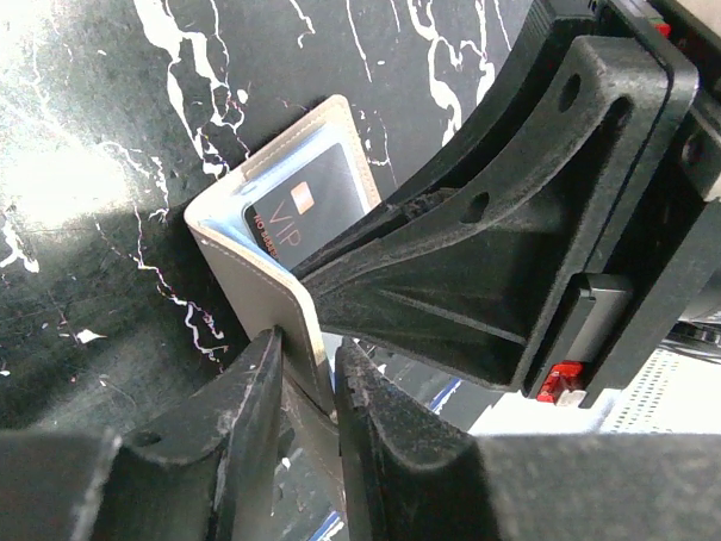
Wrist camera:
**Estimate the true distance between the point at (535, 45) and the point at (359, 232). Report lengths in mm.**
About 69 millimeters.

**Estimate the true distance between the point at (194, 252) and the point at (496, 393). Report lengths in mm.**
About 307 millimeters.

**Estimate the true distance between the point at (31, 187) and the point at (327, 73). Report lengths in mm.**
About 123 millimeters.

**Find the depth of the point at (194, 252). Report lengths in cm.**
About 18.1 centimeters.

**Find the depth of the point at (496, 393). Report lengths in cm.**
About 41.7 centimeters.

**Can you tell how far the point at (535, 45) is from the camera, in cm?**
About 13.0 centimeters.

